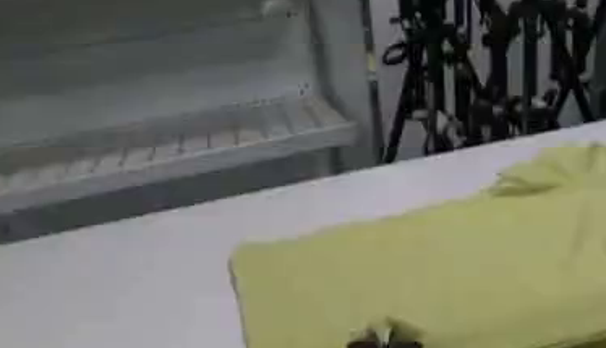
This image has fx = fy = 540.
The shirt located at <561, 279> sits 1.2ft from the camera.
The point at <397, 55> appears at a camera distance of 4.5ft.
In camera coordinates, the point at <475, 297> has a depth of 1.2ft.
